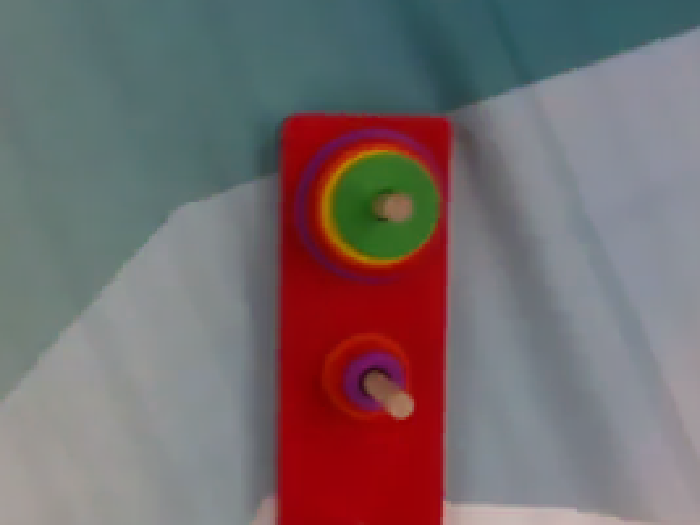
**Guess how far the spot at pixel [98, 397] is from the lens. Give it in centimetres. Reply in plain English.**
The distance between the lens and the spot at pixel [98, 397] is 41.1 cm.

**How far from the camera would you say the spot at pixel [53, 185] is? Give it in centimetres. Reply in plain English.**
The spot at pixel [53, 185] sits 40.4 cm from the camera.

**Is the spot at pixel [127, 334] in excess of 20 cm from the lens? Return a boolean.**
True

**So how far away from us is the spot at pixel [161, 72] in this picture? Give it in centimetres. Reply in plain English.**
Along the camera's viewing axis, the spot at pixel [161, 72] is 40.8 cm out.

**Give the 3D distance separating the spot at pixel [161, 72] and the spot at pixel [407, 305]. Give it in centimetres. Reply in plain English.**
The Euclidean distance from the spot at pixel [161, 72] to the spot at pixel [407, 305] measures 11.8 cm.

**Could you estimate how far the spot at pixel [407, 305] is from the camera? Give it in centimetres. Reply in plain English.**
The spot at pixel [407, 305] has a depth from the camera of 41.5 cm.

**I want to know how far the spot at pixel [85, 143] is from the spot at pixel [192, 140]. Give it in centimetres. Reply in plain English.**
The estimated distance from the spot at pixel [192, 140] to the spot at pixel [85, 143] is 3.7 cm.

